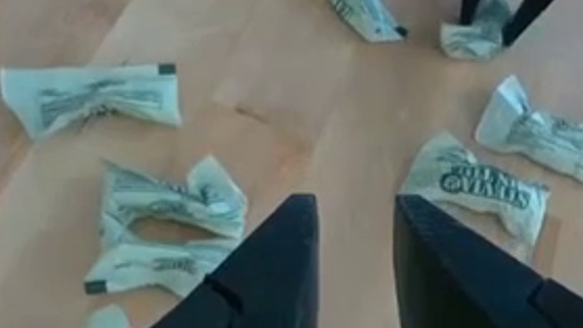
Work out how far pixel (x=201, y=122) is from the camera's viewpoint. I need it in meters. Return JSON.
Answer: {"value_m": 0.250}
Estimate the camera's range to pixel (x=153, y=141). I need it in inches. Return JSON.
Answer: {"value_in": 9.6}
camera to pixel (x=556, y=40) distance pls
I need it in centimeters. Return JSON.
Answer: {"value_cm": 29.8}
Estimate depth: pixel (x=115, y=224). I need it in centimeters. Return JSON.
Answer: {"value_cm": 21.5}
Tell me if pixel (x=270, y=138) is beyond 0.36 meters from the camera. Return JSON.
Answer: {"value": false}
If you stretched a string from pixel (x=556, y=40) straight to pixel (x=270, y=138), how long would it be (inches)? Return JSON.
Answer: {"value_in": 5.6}
